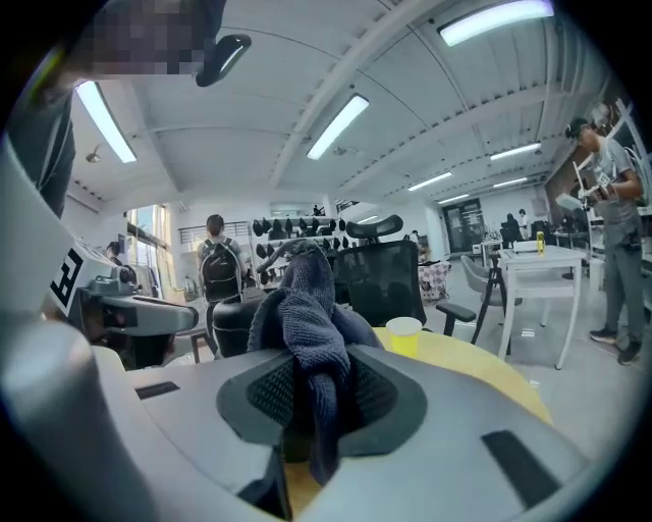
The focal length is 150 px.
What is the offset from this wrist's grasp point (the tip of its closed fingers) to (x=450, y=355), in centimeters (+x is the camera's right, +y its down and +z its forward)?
(26.2, 13.2, 13.1)

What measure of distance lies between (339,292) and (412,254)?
1.22 metres

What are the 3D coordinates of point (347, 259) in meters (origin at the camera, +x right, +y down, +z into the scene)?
(0.137, -0.038, 0.980)

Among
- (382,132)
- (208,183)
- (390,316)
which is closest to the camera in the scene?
(390,316)

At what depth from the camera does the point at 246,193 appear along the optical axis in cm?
287.4

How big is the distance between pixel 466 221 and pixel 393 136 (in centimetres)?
390.7

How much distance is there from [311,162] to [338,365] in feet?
10.93

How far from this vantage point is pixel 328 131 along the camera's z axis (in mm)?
1536

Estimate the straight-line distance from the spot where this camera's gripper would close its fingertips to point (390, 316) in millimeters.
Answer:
879

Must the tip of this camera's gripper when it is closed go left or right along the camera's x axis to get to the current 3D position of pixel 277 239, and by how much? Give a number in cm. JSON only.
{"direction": "left", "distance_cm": 89.7}

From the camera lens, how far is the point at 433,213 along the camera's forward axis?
4.43 m

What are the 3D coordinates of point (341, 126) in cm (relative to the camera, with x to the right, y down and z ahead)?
(18.4, -167.8, 148.4)

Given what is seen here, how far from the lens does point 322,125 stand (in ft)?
5.83

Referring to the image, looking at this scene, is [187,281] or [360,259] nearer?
[360,259]

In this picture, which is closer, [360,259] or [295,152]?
[360,259]

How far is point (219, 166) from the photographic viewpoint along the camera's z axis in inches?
82.53

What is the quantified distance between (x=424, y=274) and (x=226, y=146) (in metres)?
3.41

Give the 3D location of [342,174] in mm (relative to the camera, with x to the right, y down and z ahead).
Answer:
(389, -2178, 3369)

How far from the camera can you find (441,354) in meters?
0.25

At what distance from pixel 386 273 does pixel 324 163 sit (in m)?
2.85

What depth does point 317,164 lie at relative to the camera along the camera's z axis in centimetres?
278.2

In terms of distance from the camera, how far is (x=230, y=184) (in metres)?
2.67

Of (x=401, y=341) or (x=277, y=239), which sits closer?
(x=401, y=341)

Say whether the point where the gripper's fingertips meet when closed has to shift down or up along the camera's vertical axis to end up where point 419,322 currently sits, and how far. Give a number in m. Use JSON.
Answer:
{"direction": "down", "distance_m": 0.066}

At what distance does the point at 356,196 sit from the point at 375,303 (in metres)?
4.18

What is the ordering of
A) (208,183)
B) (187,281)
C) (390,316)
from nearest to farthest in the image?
(390,316)
(208,183)
(187,281)

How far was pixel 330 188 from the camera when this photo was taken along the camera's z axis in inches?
152.64
